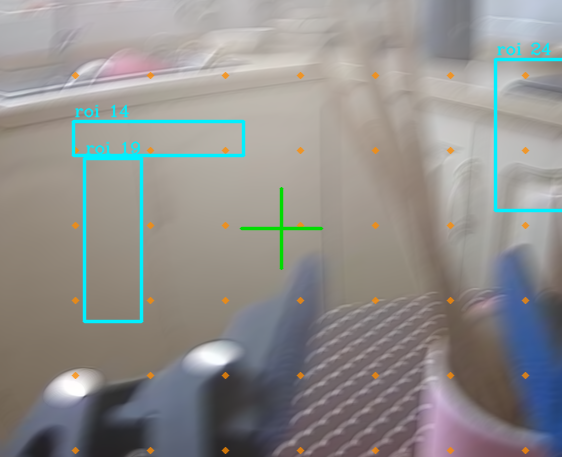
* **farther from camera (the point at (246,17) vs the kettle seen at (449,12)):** point at (246,17)
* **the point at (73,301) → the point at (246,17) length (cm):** 103
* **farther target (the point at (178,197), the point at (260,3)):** point at (260,3)
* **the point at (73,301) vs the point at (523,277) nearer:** point at (523,277)
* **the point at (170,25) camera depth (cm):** 134
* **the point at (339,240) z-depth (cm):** 118
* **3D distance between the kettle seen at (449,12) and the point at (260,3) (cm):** 70
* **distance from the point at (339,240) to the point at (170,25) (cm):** 81
